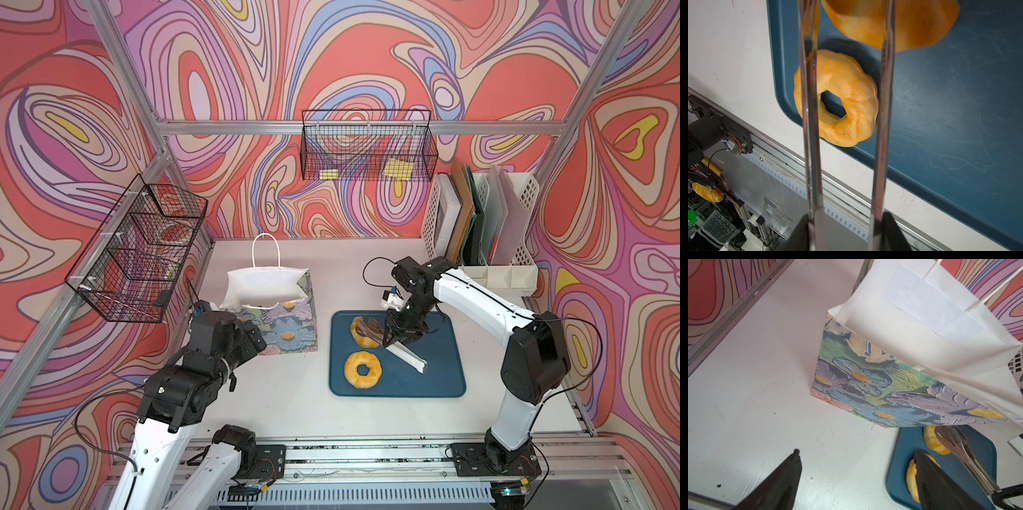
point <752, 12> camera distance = 20.8 cm
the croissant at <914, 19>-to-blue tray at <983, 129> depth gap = 4.9 cm
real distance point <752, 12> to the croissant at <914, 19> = 20.1 cm
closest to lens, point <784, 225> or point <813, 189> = point <813, 189>
